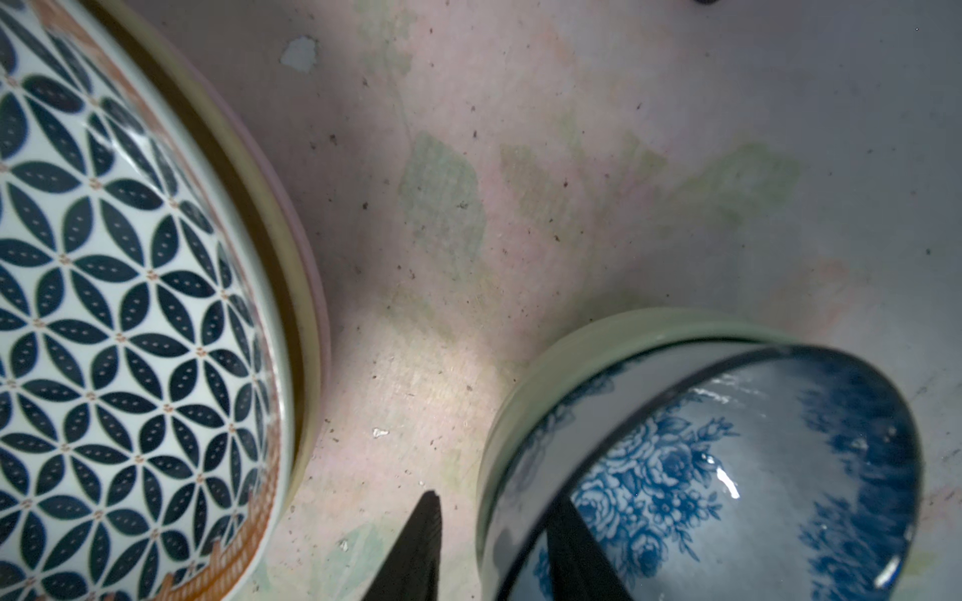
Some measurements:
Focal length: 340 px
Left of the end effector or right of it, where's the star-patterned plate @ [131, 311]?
left
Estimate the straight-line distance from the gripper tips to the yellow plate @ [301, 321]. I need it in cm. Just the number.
7.0
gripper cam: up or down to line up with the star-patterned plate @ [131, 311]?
up
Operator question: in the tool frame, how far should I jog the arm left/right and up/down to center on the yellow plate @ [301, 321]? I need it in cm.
left by 5.0 and up by 4.4
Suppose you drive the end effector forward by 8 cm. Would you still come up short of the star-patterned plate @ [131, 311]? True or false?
False
